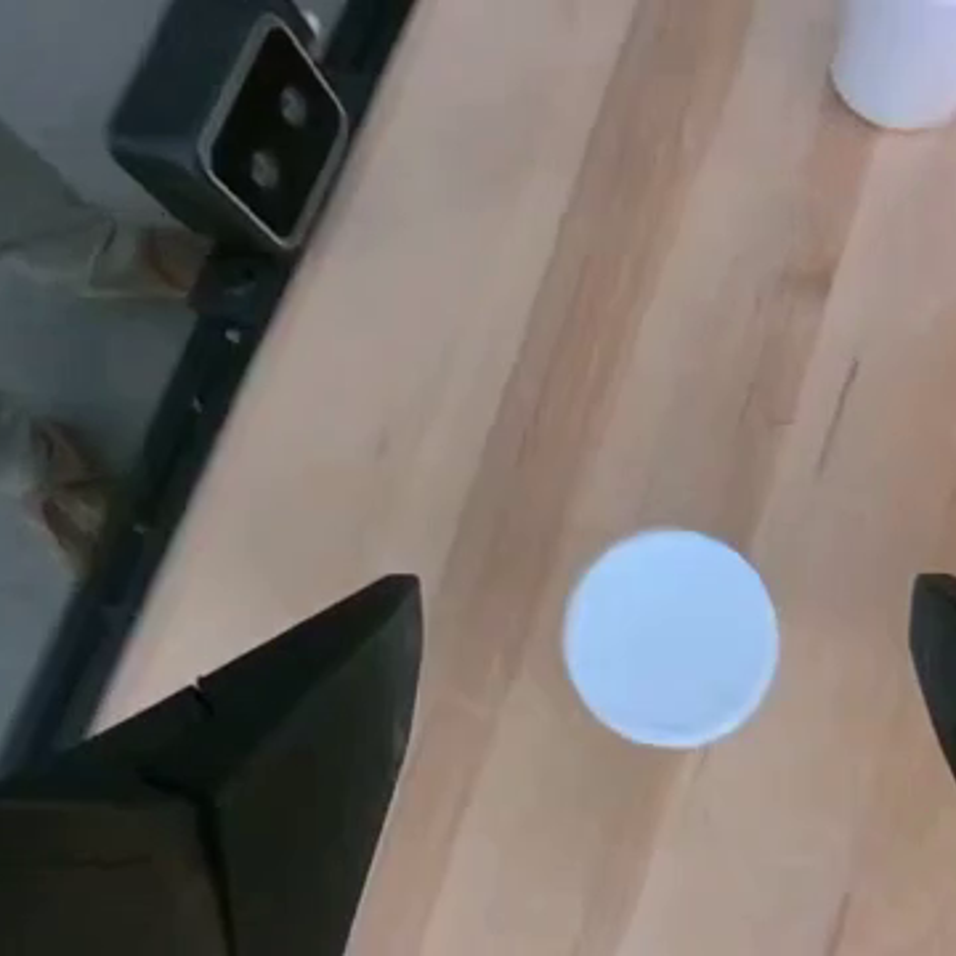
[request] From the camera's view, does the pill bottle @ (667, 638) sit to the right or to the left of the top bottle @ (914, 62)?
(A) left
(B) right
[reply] (A)
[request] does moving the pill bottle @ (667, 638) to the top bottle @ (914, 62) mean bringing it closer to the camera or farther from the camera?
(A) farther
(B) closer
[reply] (A)
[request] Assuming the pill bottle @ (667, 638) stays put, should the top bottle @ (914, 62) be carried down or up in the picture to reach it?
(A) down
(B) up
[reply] (A)
